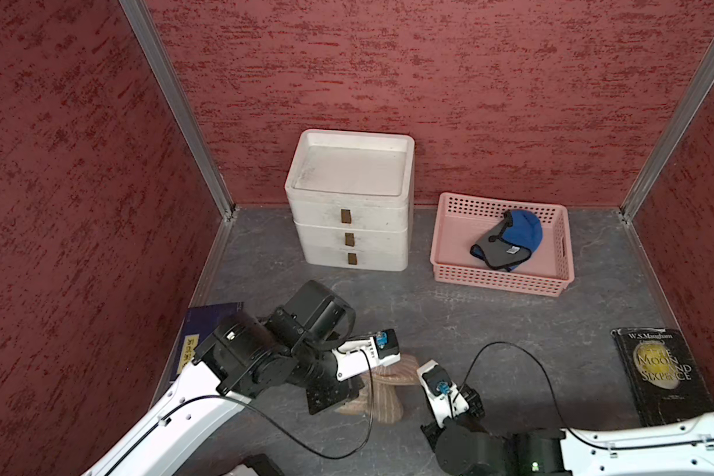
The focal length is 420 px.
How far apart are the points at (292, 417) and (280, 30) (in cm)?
79.8
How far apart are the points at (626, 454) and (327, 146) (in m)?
0.854
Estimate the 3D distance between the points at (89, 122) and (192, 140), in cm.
32.9
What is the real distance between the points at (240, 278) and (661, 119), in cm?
113.3
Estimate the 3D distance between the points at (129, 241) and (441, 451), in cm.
72.8
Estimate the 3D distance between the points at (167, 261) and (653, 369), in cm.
112.1
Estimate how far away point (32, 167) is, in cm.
62.8
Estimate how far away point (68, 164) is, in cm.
69.1
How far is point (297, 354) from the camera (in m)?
0.511
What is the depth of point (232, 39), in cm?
89.3
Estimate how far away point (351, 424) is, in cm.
84.8
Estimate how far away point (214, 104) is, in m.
1.017
